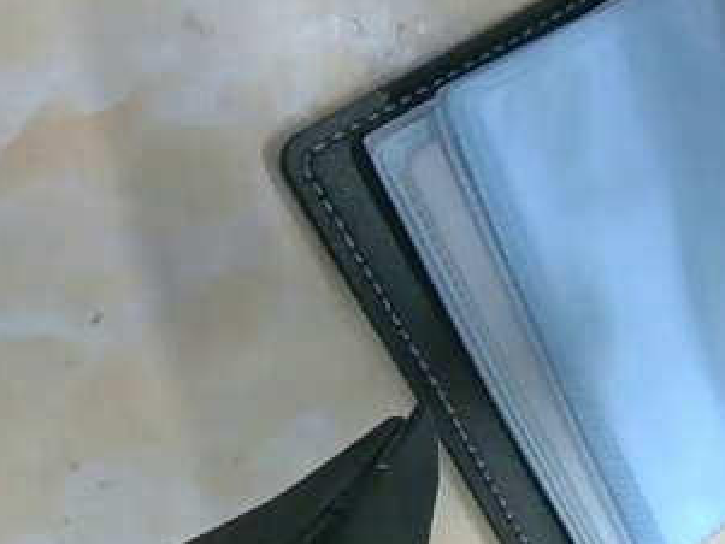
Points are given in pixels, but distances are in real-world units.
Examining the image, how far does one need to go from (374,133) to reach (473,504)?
6.8cm

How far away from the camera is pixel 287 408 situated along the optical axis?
17.2 cm

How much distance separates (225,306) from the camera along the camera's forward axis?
0.167 m

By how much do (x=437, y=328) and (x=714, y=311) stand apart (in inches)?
1.98

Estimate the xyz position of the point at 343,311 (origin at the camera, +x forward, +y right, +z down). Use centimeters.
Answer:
(17.2, -0.2, 0.6)

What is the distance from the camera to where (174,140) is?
16.1 cm

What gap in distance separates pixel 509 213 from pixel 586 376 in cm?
3.2

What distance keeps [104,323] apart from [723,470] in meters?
0.109

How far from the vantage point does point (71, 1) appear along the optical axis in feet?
0.505

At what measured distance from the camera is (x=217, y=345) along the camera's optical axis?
0.167 metres

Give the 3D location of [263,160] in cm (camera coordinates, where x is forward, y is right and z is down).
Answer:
(16.5, -1.4, -1.7)

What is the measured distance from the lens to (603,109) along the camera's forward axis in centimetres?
16.8

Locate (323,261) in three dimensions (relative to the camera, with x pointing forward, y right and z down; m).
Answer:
(0.170, -0.005, -0.002)

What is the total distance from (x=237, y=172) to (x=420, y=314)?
1.40 inches

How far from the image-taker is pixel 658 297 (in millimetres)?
176

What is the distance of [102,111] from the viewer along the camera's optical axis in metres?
0.158

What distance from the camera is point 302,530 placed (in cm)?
10.3
